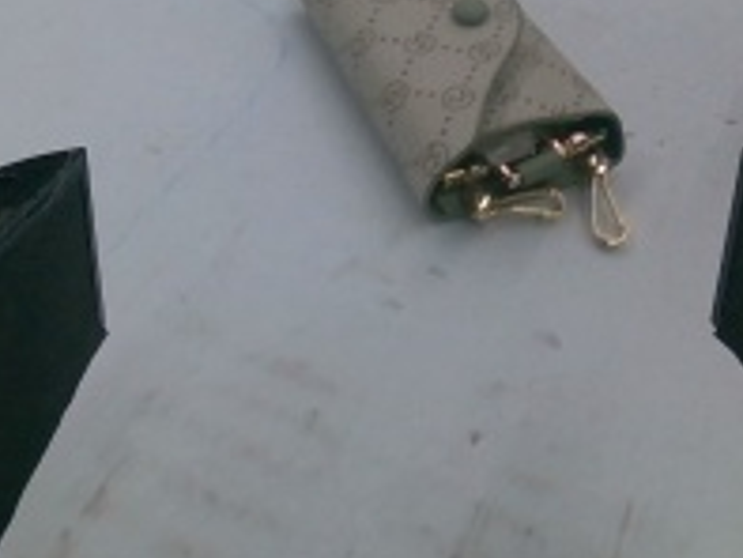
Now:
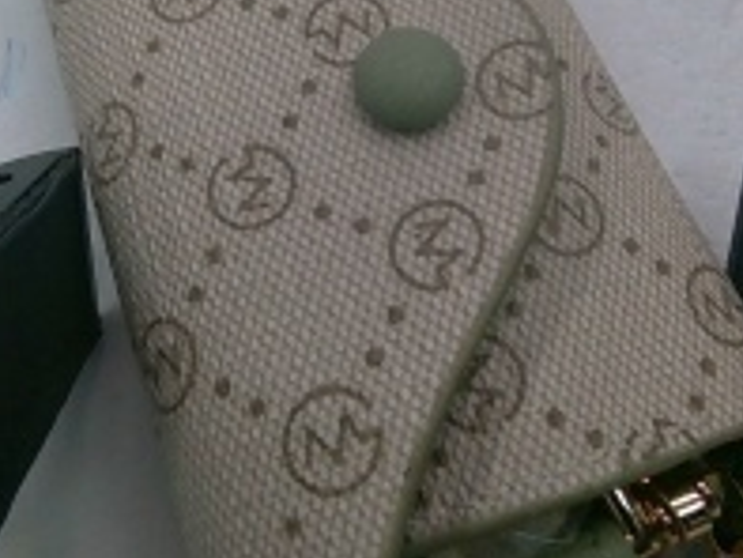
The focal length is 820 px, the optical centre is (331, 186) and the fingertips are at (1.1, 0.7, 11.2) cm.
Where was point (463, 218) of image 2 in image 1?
[492, 44]
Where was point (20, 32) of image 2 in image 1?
[288, 35]
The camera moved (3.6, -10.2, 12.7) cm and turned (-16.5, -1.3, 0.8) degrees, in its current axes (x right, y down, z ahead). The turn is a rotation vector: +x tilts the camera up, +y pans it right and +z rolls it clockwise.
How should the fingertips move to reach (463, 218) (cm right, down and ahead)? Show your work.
In image 1: (492, 44)
Lens distortion: small
Without the rotation = (492, 44) rotated by (16.5, 1.3, -0.8) degrees = (525, -224)
Parallax in y = -224 - 218 = -442 px
Pixels from centre = -224 - 186 = -410 px
Depth = (focal length · move down - pixels from centre · move ahead) / parallax = (820 · (-10.2) - (-410) · 12.7) / (-442) = (-8364 - (-5207)) / (-442) = -3157 / (-442) = 7.1 cm
Right of the camera = (x - centre x) · depth / focal length = (463 - 331) · 7.1 / 820 = 1.1 cm
Down from the camera = (y - centre y) · depth / focal length = (218 - 186) · 7.1 / 820 = 0.3 cm
Offset = (right, down, depth) - fingertips = (1.1, 0.3, 7.1) - (1.1, 0.7, 11.2) = (0.0, -0.4, -4.1) cm
Would closing now pinch that exact spot? maybe
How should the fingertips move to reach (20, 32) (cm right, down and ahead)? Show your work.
In image 1: (288, 35)
Lens distortion: small
Without the rotation = (288, 35) rotated by (16.5, 1.3, -0.8) degrees = (299, -230)
Parallax in x = 299 - 20 = 279 px
Pixels from centre = 299 - 331 = -32 px
Depth = (focal length · move right - pixels from centre · move ahead) / parallax = (820 · 3.6 - (-32) · 12.7) / 279 = (2952 - (-406.4)) / 279 = 3358.4 / 279 = 12.0 cm
Right of the camera = (x - centre x) · depth / focal length = (20 - 331) · 12.0 / 820 = -4.6 cm
Down from the camera = (y - centre y) · depth / focal length = (32 - 186) · 12.0 / 820 = -2.3 cm
Offset = (right, down, depth) - fingertips = (-4.6, -2.3, 12.0) - (1.1, 0.7, 11.2) = (-5.7, -3.0, 0.8) cm
Would closing now pinch that exact spot? no
